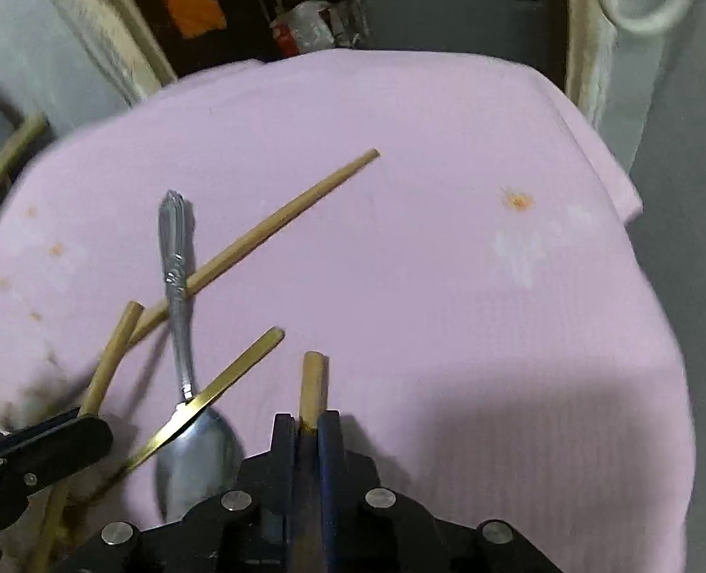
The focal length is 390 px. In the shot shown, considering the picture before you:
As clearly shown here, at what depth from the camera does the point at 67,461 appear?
9.4 cm

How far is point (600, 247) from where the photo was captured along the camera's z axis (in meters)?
0.136

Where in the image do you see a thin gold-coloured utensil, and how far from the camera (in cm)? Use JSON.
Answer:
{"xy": [213, 394], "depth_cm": 12.9}

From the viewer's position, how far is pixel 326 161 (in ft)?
0.613

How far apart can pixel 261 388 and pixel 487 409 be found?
0.256 ft

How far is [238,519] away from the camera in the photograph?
0.066 meters

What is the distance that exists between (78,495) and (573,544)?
7.29 inches

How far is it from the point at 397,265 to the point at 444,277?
0.062 feet

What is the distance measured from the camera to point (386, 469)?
0.108 meters

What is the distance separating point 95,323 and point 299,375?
0.380 feet

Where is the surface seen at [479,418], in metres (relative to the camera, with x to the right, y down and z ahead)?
(0.041, 0.040, 0.112)

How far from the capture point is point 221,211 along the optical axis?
18.1cm

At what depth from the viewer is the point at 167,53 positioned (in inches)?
20.12

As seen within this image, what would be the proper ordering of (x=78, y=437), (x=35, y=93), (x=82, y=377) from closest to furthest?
(x=78, y=437)
(x=82, y=377)
(x=35, y=93)

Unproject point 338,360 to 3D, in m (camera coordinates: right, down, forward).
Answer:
(-0.005, 0.026, 0.131)

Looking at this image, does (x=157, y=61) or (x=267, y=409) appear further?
(x=157, y=61)

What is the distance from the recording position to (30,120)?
484 mm

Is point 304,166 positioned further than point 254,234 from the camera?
Yes
